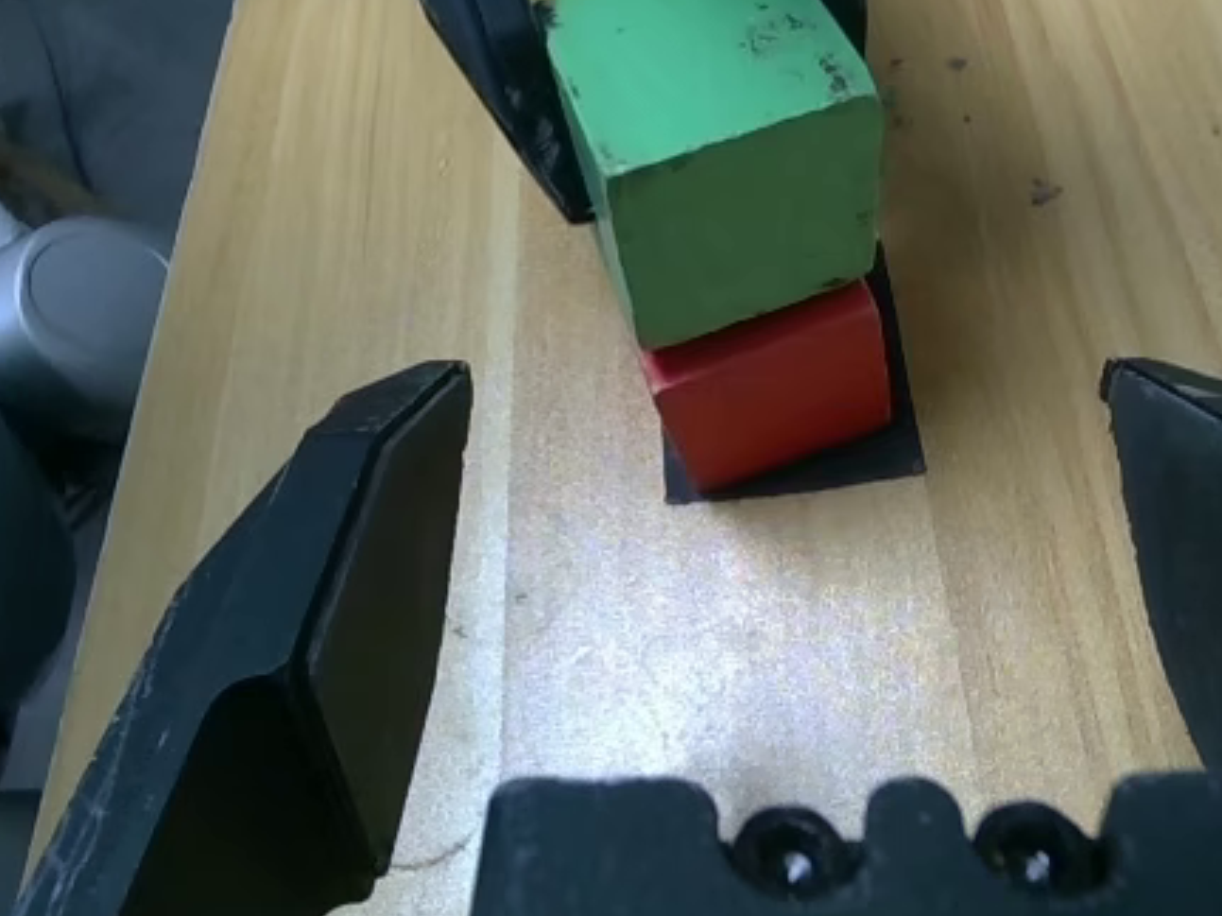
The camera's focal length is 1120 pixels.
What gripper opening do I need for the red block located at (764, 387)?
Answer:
4.0cm
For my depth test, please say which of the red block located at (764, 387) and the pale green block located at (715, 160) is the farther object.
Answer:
The red block
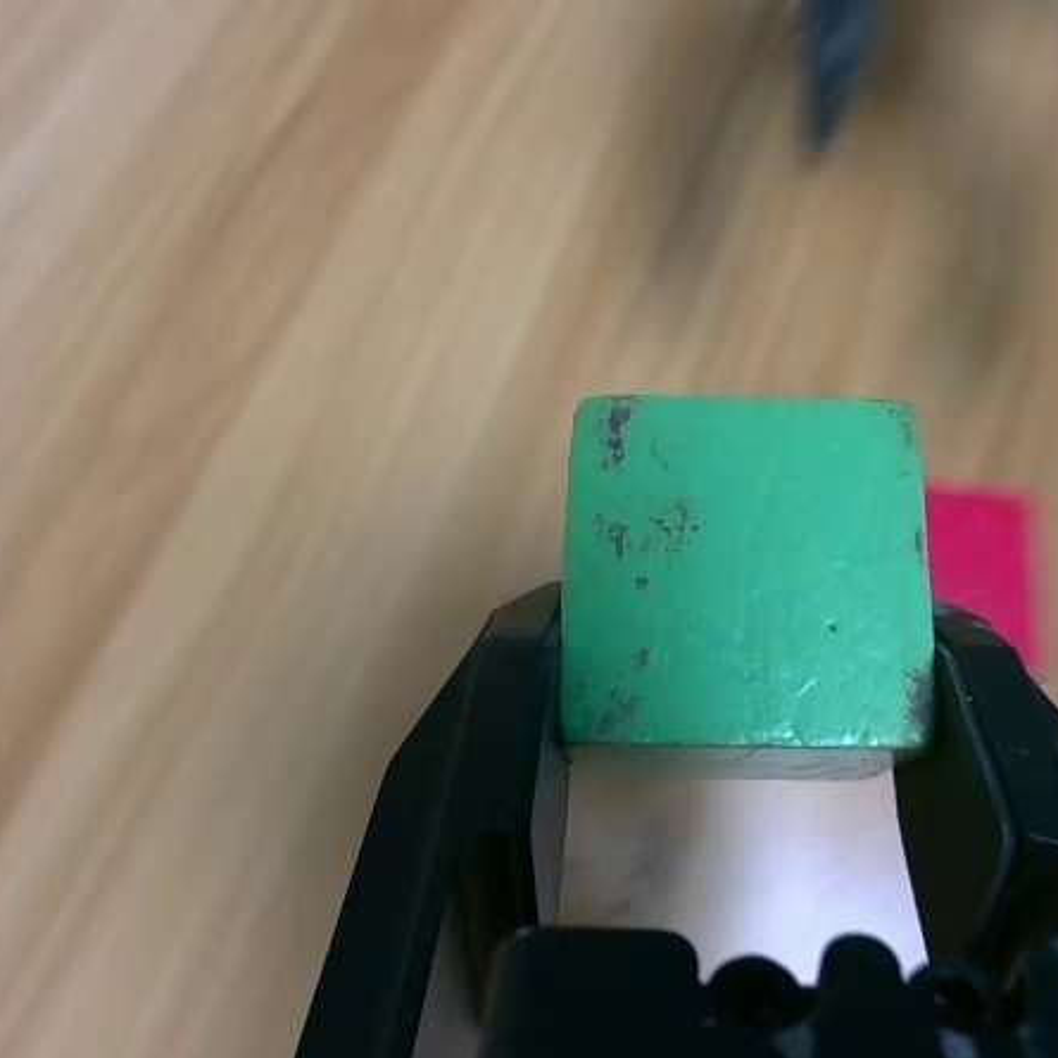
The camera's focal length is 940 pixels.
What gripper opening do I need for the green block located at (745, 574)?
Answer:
4.0cm
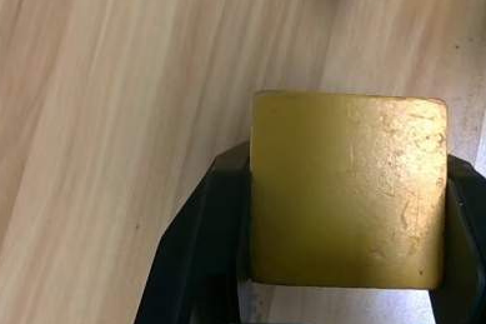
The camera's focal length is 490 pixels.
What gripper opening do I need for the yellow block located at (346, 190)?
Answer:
3.9cm
